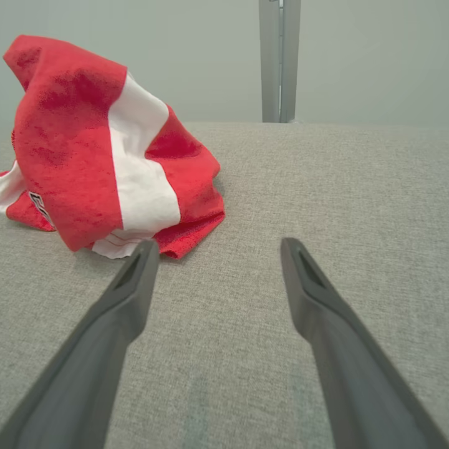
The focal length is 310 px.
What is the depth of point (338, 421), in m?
0.064
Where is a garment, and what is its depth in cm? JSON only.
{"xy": [106, 181], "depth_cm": 18.6}
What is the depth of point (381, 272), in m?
0.181
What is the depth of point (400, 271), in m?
0.181
